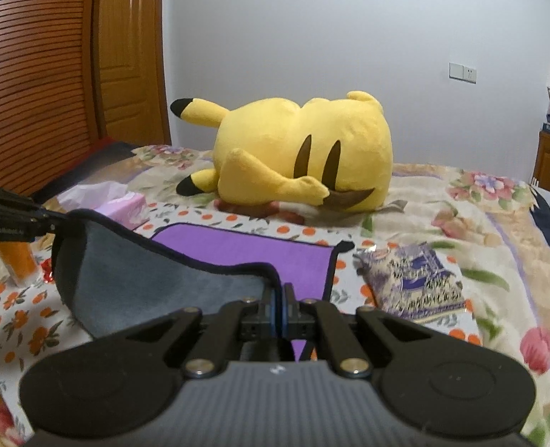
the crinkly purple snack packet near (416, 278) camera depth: 26.2 cm
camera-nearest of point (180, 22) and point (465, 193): point (465, 193)
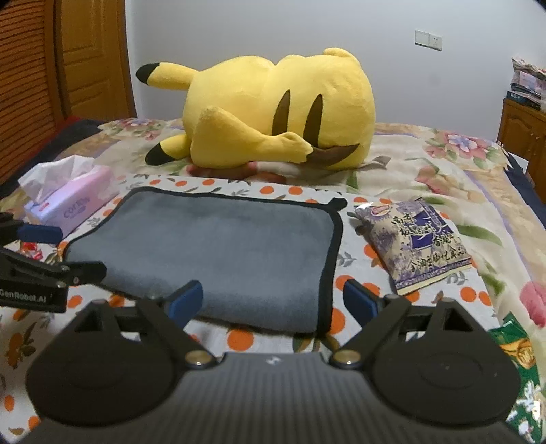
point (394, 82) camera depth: 115.5 cm
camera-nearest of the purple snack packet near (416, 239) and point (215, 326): point (215, 326)
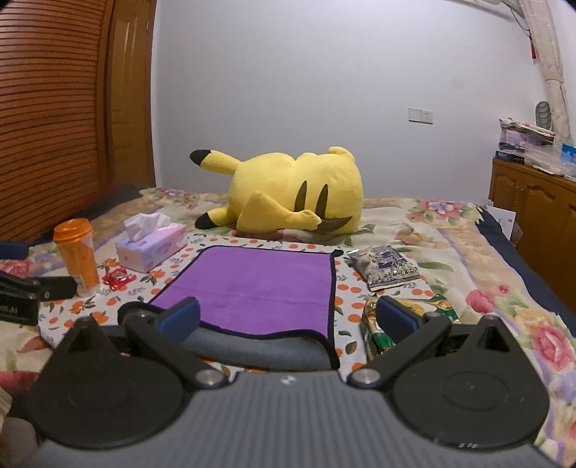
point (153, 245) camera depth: 49.8 cm
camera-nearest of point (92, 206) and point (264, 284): point (264, 284)
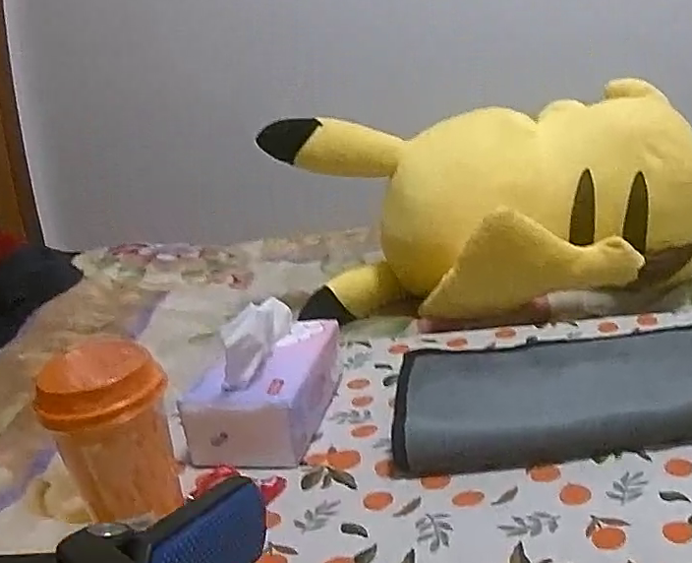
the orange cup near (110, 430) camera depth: 38.4 cm
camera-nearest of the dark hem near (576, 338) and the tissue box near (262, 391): the tissue box
